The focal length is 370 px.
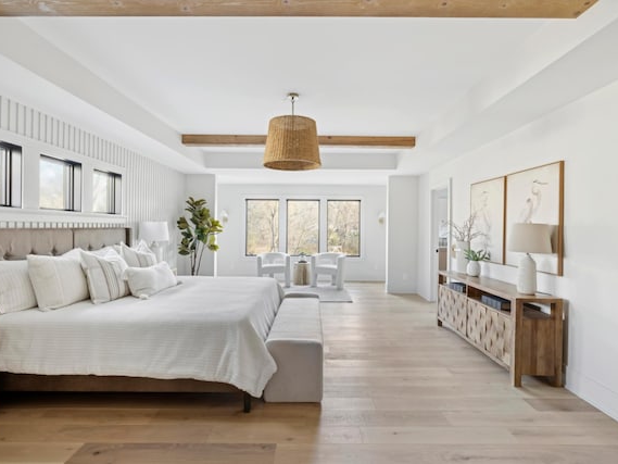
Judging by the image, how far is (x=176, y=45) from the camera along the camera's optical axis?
2715 mm

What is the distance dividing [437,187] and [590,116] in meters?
3.30

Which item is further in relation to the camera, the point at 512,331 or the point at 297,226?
the point at 297,226

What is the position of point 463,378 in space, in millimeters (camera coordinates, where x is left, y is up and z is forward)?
(-1320, -1253, 3113)

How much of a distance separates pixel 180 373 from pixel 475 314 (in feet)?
9.28

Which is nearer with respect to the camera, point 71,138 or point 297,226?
point 71,138

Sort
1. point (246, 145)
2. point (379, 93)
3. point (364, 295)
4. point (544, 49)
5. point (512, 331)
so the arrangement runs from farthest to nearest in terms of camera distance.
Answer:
point (364, 295) → point (246, 145) → point (379, 93) → point (512, 331) → point (544, 49)

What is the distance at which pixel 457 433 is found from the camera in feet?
7.53

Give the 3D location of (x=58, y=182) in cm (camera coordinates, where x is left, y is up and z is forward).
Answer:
(254, 51, 377)

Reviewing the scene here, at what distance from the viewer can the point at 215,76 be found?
328cm

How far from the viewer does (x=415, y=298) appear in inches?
261

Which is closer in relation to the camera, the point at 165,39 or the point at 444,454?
the point at 444,454

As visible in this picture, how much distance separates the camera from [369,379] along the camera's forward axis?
3082mm

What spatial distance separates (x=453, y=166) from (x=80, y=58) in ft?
15.3

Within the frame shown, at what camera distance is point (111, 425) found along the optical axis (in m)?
2.41

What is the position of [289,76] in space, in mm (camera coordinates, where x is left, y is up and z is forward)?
(171, 1374, 3250)

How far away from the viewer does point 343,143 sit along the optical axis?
5.33 meters

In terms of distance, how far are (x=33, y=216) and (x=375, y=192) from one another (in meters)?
6.91

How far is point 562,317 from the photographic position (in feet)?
9.58

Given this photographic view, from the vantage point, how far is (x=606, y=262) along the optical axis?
8.41 ft

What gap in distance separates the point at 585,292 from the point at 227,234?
7414mm

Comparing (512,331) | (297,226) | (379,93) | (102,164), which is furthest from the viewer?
(297,226)

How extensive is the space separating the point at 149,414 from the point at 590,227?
3.47 meters
